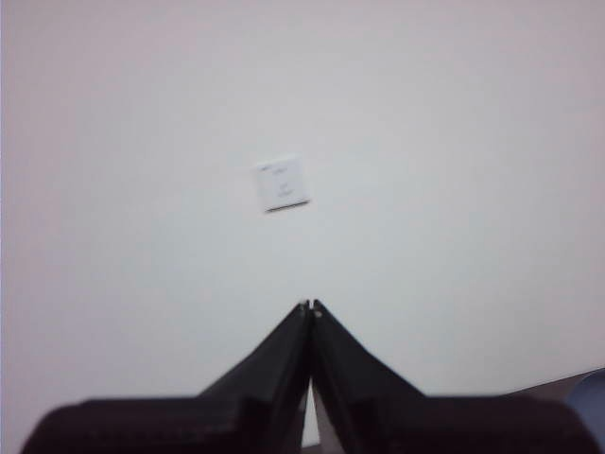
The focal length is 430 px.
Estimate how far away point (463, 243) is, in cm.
85.5
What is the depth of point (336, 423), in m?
0.089
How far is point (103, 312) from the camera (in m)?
0.834
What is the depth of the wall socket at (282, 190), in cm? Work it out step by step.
Actual span ≈ 10.5 cm
Edge pixels: (274, 159), (287, 209)
Span in the image = √((287 - 274)² + (209 - 159)²) = 52 px
Distance = focal length × actual span / span in the image = 430 × 10.5 / 52 = 86.8 cm
